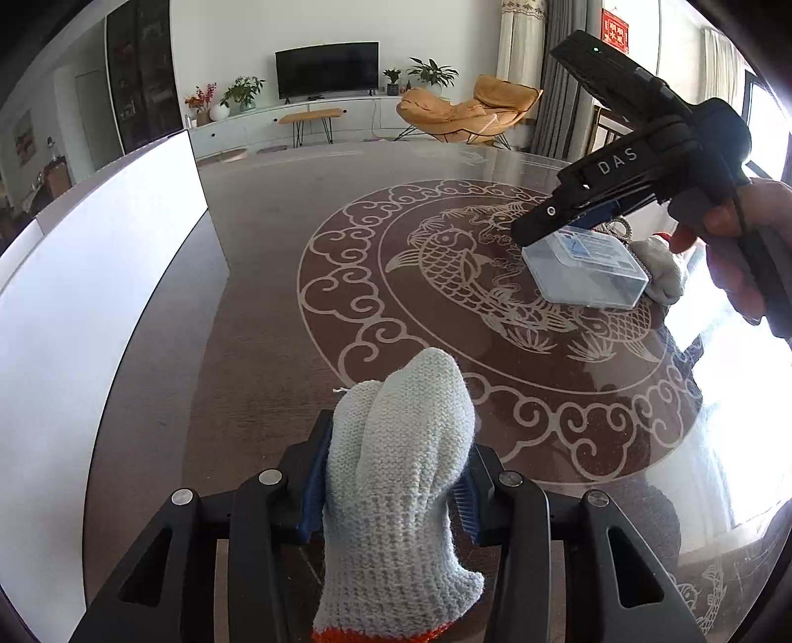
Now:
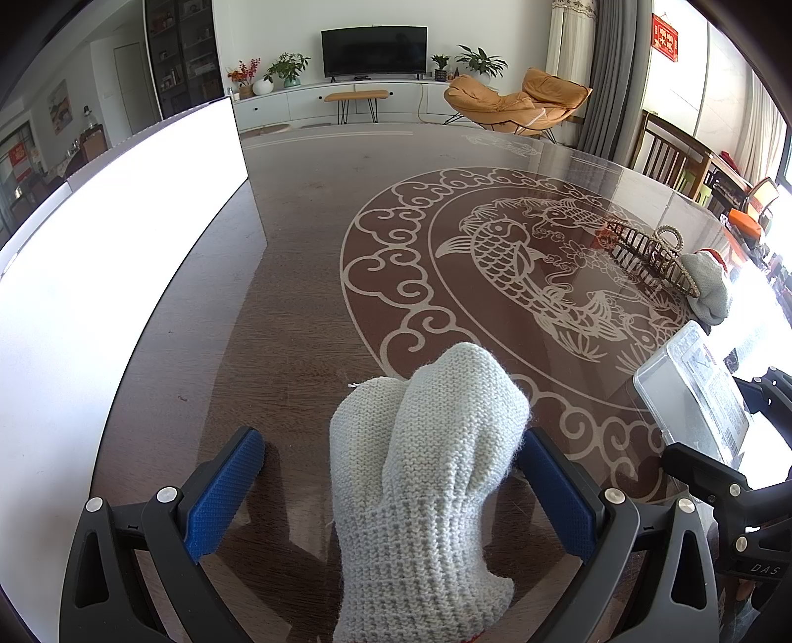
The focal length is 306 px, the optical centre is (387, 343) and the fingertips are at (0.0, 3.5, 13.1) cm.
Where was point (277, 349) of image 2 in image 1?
[246, 369]
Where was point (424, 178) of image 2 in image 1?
[373, 197]
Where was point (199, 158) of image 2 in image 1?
[161, 194]
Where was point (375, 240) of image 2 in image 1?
[328, 261]
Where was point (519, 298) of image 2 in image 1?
[466, 302]
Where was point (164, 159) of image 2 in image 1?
[129, 197]
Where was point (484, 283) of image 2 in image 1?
[433, 291]
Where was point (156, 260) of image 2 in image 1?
[128, 294]
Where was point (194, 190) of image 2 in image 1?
[159, 225]
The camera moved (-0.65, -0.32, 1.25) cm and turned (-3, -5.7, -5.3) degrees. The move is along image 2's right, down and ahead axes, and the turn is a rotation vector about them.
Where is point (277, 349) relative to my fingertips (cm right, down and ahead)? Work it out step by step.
In image 1: (246, 369)
Lens distortion: small
Corrected for the turn = (246, 369) rotated by (3, 5.7, 5.3) degrees = (281, 341)
Disparity in y = 341 - 349 = -8 px, too small to triangulate
Depth ≈ 14.4 cm
Right of the camera ≈ -5.4 cm
Down from the camera ≈ 0.3 cm
Offset = (right, down, depth) - fingertips = (-5.4, 0.3, 14.4) - (0.0, 3.5, 13.1) = (-5.4, -3.2, 1.3) cm
Between the fingers? no
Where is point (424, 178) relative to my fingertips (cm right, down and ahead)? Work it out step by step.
In image 1: (373, 197)
Lens distortion: too large to triangulate
Depth ≈ 25.5 cm
Right of the camera ≈ 3.5 cm
Down from the camera ≈ -15.4 cm
Offset = (right, down, depth) - fingertips = (3.5, -15.4, 25.5) - (0.0, 3.5, 13.1) = (3.5, -18.9, 12.4) cm
Between the fingers? no
